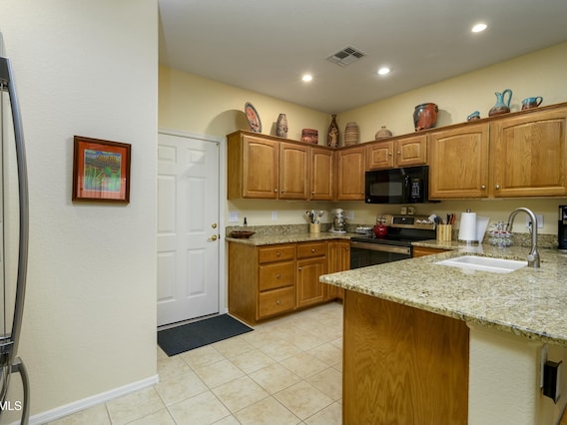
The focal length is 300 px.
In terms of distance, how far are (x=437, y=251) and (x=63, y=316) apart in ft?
9.94

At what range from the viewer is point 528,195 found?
2617 mm

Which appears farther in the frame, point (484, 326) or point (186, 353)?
point (186, 353)

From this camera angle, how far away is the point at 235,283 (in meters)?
3.39

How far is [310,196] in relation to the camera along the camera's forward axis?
392 centimetres

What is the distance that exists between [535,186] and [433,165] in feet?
2.84

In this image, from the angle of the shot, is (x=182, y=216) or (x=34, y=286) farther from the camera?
(x=182, y=216)

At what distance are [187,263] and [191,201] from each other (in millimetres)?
694

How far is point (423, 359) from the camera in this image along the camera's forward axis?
4.23ft

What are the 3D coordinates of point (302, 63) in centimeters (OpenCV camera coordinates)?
(19, -149, 296)

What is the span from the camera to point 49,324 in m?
1.64

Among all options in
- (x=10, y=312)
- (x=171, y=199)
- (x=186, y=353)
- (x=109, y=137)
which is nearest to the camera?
(x=10, y=312)

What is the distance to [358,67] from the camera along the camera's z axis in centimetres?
307

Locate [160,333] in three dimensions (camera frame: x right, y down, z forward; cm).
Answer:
(-124, 121, 290)

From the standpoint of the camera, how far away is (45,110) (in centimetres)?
161

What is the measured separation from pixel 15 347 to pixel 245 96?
11.0 ft

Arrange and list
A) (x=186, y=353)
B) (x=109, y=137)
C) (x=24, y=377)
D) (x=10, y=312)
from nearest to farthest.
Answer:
(x=24, y=377), (x=10, y=312), (x=109, y=137), (x=186, y=353)

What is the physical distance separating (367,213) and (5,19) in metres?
3.92

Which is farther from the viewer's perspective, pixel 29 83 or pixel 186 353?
pixel 186 353

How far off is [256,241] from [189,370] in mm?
1327

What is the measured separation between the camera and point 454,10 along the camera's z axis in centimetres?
222

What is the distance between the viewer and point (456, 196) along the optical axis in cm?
305

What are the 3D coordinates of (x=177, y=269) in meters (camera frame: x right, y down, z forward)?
(-1.15, 0.62, 3.14)
